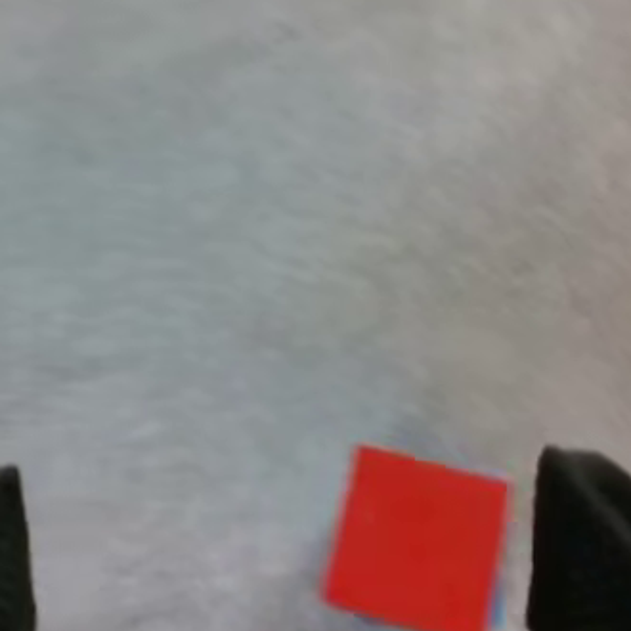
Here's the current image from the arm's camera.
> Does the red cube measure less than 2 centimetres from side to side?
no
